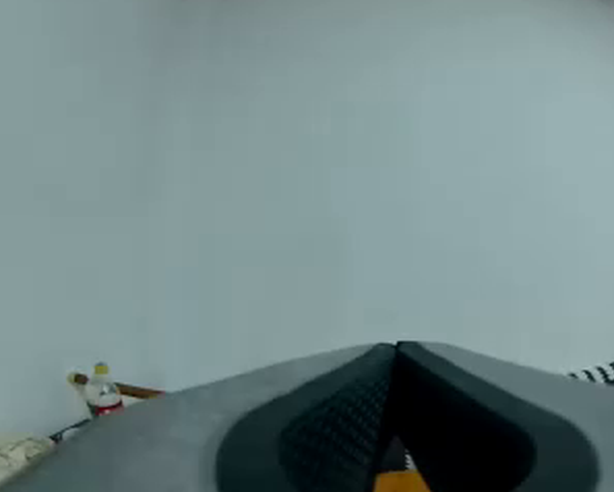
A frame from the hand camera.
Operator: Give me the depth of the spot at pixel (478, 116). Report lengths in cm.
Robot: about 94.1 centimeters
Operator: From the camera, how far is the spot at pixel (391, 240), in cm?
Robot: about 100.3 centimeters
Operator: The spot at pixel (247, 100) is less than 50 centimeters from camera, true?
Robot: no
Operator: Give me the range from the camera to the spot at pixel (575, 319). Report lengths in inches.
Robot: about 34.3 inches
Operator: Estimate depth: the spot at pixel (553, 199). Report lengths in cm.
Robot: about 88.8 centimeters
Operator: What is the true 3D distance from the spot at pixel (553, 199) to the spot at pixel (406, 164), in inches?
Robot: about 22.6 inches
